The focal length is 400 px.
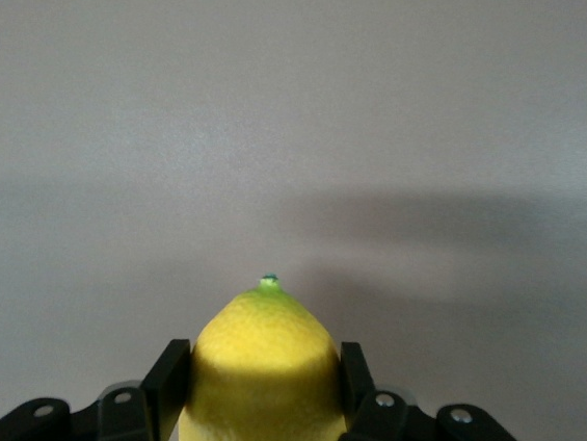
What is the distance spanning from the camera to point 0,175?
26.5 cm

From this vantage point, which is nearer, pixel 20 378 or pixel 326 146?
pixel 326 146

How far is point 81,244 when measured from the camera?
264 mm

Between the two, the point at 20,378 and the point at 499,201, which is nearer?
the point at 499,201

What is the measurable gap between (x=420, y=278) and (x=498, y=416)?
10.1 cm

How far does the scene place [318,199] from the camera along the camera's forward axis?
0.248m

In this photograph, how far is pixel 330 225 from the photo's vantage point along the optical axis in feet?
0.817

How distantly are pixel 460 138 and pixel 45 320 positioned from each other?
0.967 ft

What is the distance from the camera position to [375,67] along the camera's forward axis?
23.9 centimetres

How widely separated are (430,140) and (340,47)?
7.8 centimetres

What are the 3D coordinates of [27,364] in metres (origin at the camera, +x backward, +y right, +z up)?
(-0.275, -0.184, -0.100)

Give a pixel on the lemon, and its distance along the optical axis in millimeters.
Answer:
[262, 345], 139 millimeters

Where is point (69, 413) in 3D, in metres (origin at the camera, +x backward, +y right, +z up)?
(-0.111, -0.063, -0.054)

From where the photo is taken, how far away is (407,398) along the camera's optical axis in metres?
0.251

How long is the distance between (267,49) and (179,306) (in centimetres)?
17.1

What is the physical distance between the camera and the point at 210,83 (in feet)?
0.815

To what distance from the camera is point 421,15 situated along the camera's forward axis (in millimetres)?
235
